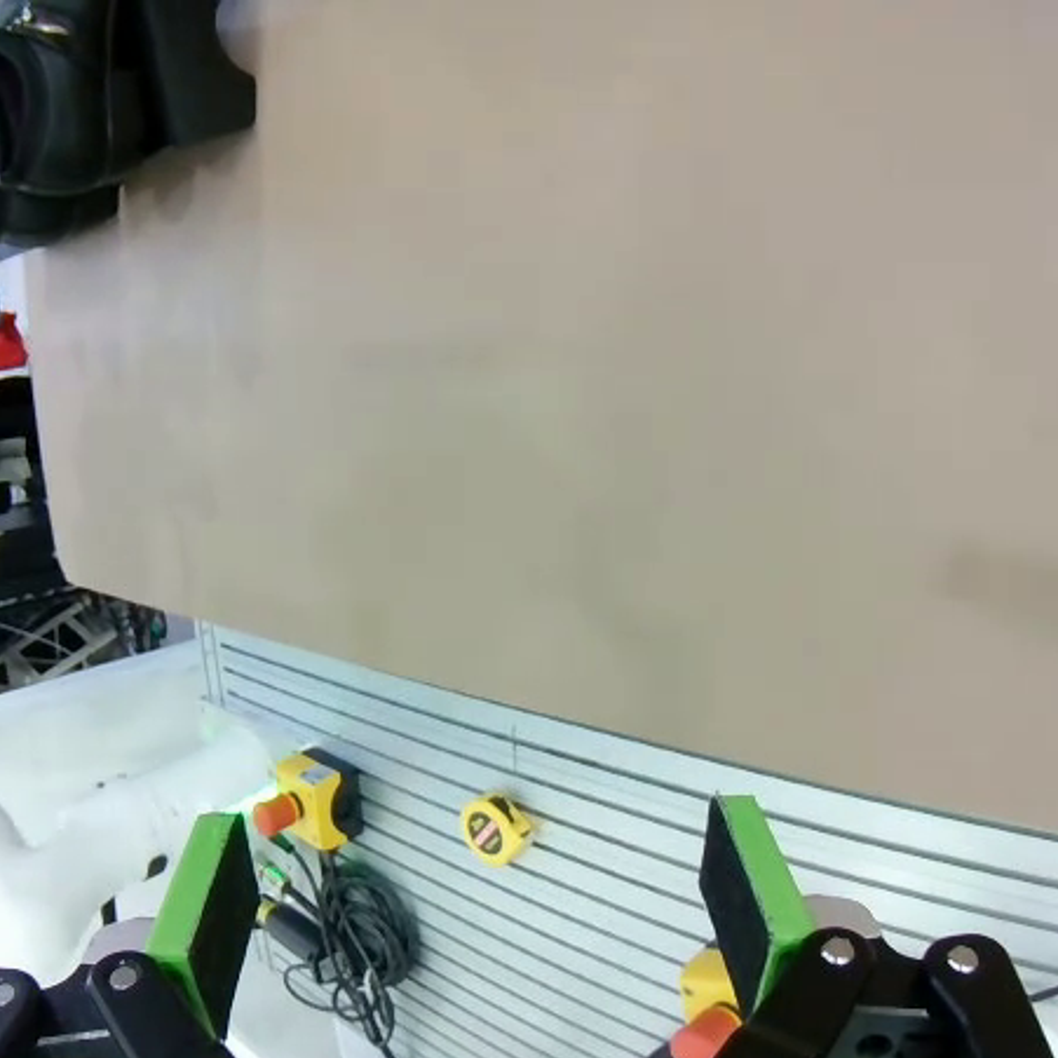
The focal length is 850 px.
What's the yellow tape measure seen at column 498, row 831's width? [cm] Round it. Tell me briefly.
Close to 6 centimeters.

